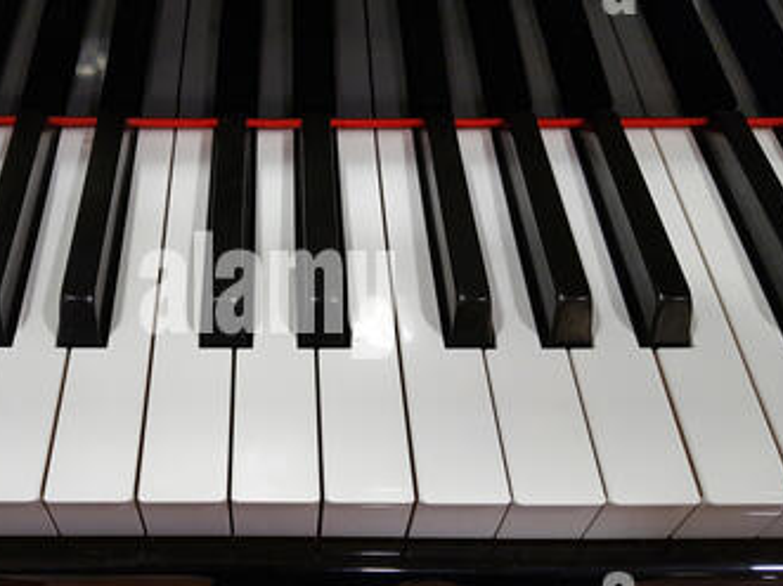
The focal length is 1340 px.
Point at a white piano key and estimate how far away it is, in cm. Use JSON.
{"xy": [438, 376], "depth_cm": 40.7}
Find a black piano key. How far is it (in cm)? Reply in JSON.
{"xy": [635, 235], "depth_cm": 43.0}
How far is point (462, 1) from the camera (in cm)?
45.6
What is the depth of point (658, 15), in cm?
45.3
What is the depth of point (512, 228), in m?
0.451
